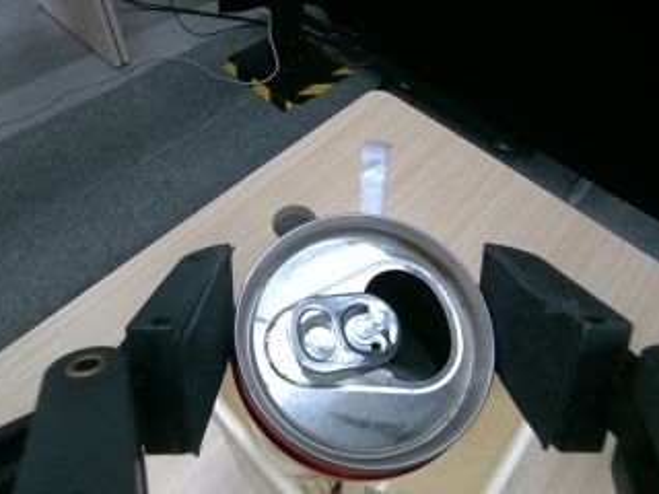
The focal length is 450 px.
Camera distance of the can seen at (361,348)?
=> Its depth is about 3.4 inches.
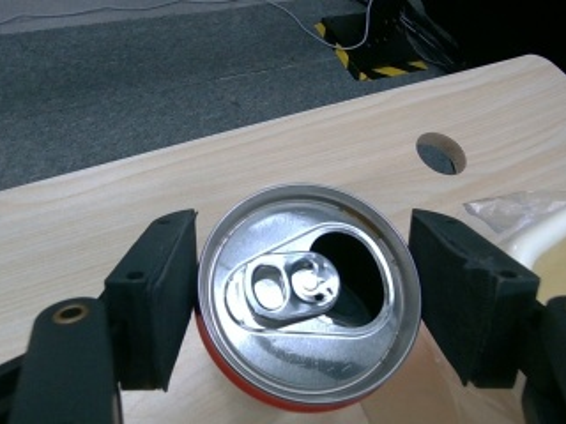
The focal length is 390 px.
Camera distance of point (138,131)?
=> Its depth is about 42.4 inches.
